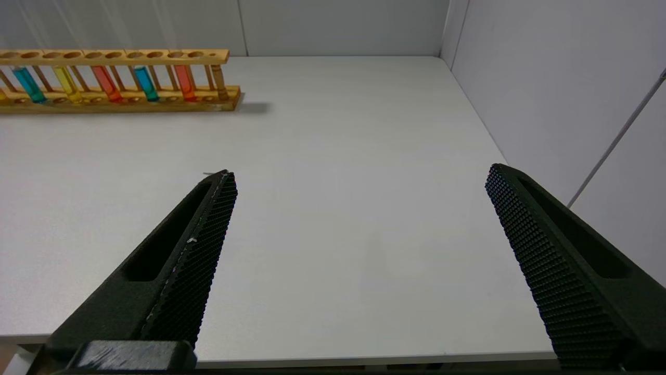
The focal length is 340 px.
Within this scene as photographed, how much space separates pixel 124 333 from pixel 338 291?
258mm

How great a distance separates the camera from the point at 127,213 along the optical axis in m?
0.353

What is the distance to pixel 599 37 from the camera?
13.57 inches

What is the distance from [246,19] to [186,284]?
76.0 cm

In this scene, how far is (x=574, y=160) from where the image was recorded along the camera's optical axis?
37.5cm

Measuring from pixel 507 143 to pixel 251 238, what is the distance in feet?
1.312

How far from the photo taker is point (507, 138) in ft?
1.672

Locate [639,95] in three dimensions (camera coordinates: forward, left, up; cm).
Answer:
(30.1, -27.2, 8.6)

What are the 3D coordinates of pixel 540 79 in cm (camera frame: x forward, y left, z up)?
(43.3, -26.4, 14.4)

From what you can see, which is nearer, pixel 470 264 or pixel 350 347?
pixel 350 347

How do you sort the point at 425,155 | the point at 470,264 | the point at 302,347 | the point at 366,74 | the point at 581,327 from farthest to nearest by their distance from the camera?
1. the point at 366,74
2. the point at 425,155
3. the point at 470,264
4. the point at 302,347
5. the point at 581,327

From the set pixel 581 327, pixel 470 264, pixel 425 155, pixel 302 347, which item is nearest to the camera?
pixel 581 327

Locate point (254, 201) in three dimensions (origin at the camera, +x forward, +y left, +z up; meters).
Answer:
(0.397, 0.095, -0.011)

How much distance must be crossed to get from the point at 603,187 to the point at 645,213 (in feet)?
0.160

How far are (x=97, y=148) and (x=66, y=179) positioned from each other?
80 millimetres

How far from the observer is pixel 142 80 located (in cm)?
53.6

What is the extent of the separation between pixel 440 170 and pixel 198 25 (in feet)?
1.942

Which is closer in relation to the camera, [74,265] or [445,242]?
[74,265]

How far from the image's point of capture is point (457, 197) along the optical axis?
434mm

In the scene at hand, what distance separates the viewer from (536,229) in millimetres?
94

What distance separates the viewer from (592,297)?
72 mm

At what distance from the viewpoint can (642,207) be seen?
0.297m
